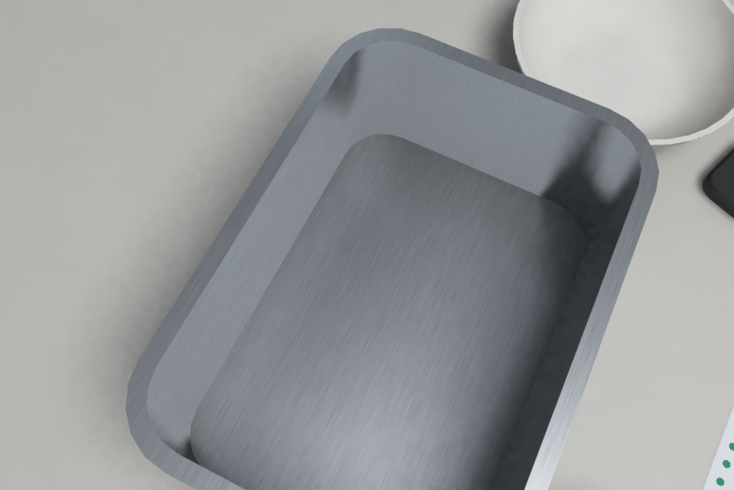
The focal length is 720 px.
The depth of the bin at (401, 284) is 35.3 cm.
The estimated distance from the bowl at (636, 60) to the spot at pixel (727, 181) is 8.8 cm.
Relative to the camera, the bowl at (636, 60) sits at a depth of 41.2 cm.
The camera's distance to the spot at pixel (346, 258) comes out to 35.8 cm.
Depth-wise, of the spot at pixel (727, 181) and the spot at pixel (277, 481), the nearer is the spot at pixel (277, 481).
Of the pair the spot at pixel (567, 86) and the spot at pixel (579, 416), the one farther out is the spot at pixel (567, 86).
